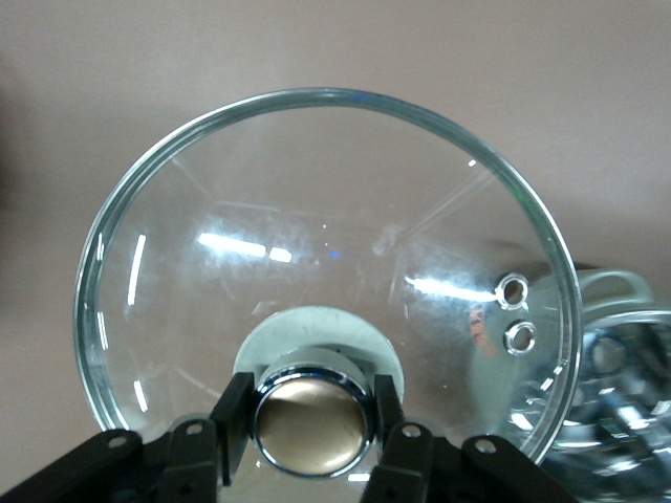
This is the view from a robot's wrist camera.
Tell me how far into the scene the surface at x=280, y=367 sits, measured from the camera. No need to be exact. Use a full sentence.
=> Looking through the camera, the surface at x=280, y=367 is about 139 millimeters away.
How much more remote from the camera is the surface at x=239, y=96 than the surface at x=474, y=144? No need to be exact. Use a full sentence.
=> The range offset of the surface at x=239, y=96 beyond the surface at x=474, y=144 is 280 millimeters.
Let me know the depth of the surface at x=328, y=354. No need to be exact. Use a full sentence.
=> Relative to the camera, the surface at x=328, y=354 sits at a depth of 146 millimeters.
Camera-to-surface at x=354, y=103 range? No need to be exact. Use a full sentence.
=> The estimated depth of the surface at x=354, y=103 from the camera is 177 millimeters.
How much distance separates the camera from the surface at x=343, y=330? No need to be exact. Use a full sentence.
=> In camera coordinates, the surface at x=343, y=330 has a depth of 156 millimeters.
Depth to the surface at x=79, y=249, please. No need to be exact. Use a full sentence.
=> The distance from the camera to the surface at x=79, y=249 is 517 millimeters.
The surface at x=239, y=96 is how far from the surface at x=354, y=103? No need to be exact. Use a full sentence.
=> In the real scene, the surface at x=354, y=103 and the surface at x=239, y=96 are separated by 324 millimeters, point to point.
